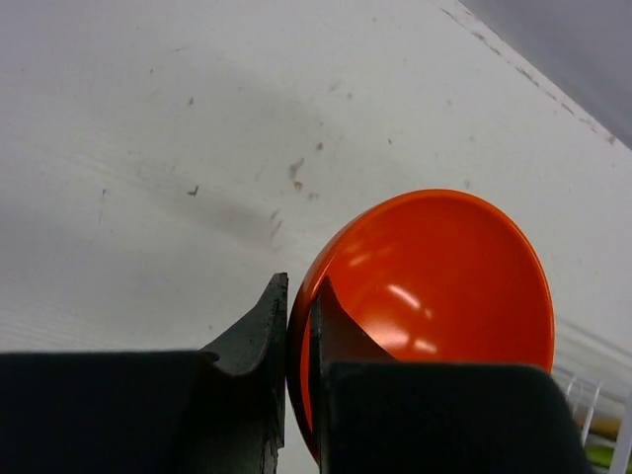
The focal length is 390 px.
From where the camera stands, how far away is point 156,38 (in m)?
0.278

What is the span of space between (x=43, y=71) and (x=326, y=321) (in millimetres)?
275

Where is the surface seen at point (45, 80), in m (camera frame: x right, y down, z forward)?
(-0.184, -0.106, 0.253)

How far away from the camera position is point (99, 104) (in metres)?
0.265

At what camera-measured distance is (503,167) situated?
40.6 cm

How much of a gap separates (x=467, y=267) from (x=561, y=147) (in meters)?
0.371

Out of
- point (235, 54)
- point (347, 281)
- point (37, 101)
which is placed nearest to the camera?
point (347, 281)

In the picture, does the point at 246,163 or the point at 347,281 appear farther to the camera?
the point at 246,163

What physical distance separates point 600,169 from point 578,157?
0.143 ft

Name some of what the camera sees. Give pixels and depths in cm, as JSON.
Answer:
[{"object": "table", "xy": [118, 90], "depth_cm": 26.9}, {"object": "orange bowl", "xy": [434, 286], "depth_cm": 16.8}]

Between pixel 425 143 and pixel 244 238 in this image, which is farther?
pixel 425 143

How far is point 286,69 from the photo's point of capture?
315mm

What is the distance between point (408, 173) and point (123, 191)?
9.46 inches

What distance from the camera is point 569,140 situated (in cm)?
44.4

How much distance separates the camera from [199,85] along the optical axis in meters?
0.290

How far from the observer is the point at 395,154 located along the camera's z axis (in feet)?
1.165

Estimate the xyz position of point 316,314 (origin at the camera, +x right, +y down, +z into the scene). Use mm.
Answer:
(-2, 20, 106)

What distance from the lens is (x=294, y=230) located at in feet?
1.050
